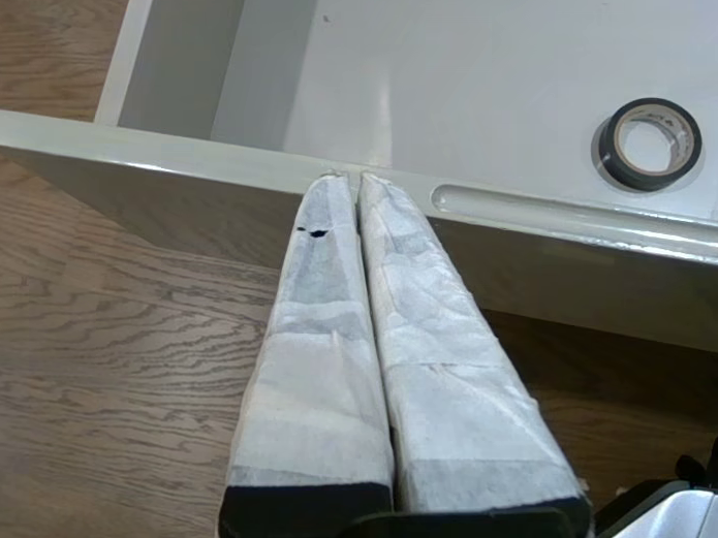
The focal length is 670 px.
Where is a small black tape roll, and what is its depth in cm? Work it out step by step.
Pixel: (662, 113)
Edge pixels: (615, 178), (684, 109)
Size in pixels = √((684 - 615)² + (178 - 109)²) = 98 px
True size ≈ 7.1 cm
Distance = focal length × true size / size in pixels = 670 × 7.1 / 98 = 48.5 cm
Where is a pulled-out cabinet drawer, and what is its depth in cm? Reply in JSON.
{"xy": [369, 33], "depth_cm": 54.5}
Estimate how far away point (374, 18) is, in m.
0.547
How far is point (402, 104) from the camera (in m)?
0.525
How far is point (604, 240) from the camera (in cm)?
27.2
